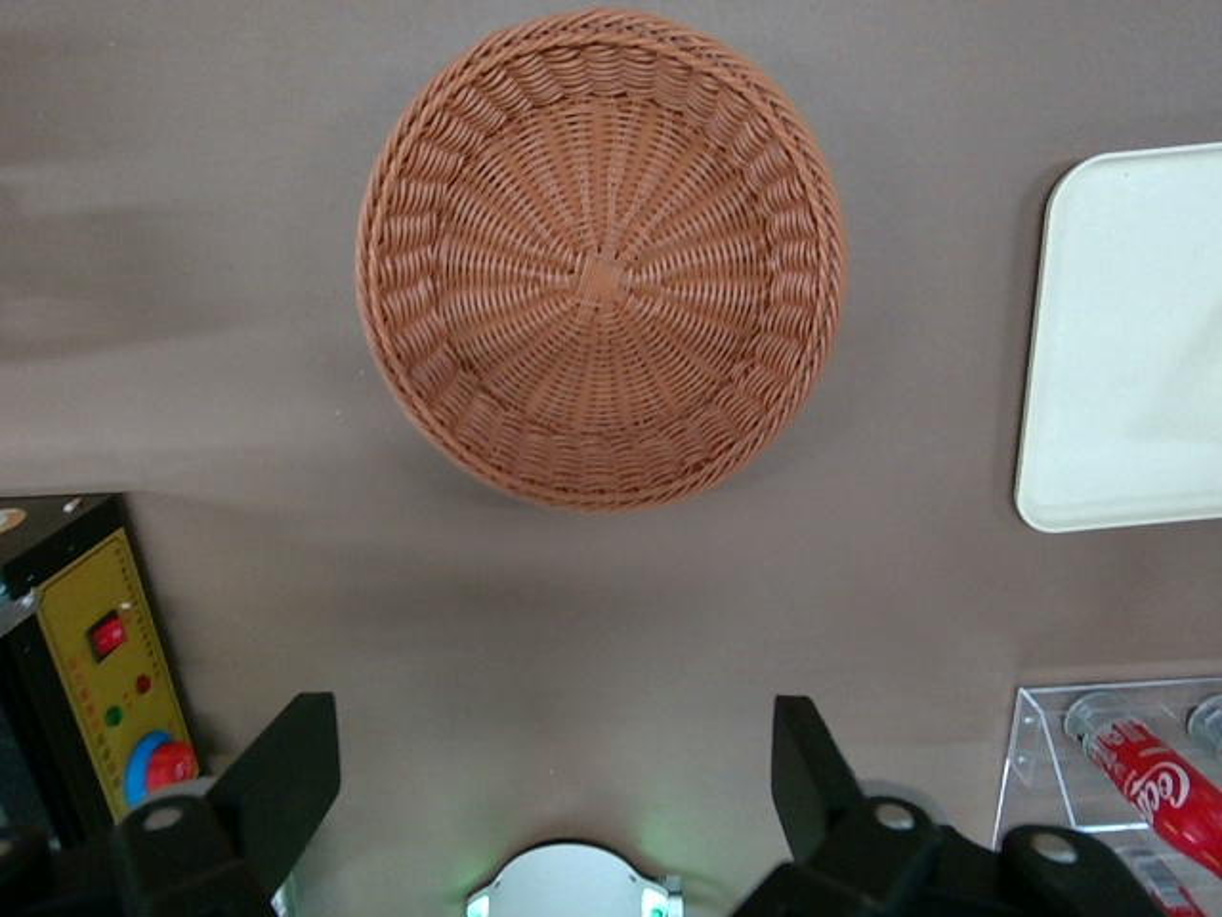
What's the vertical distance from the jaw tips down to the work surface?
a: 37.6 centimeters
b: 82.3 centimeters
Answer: a
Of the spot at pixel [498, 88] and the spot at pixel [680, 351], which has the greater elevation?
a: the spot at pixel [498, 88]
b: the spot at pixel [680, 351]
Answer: a
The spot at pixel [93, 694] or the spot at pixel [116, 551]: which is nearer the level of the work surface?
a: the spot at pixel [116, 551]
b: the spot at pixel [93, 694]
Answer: a
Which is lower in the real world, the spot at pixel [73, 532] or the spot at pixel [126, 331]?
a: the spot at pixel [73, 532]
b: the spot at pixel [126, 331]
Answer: b
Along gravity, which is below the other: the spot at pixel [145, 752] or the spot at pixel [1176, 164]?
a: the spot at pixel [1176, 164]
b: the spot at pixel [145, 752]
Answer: a
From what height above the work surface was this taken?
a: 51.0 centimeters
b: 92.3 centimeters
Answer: a
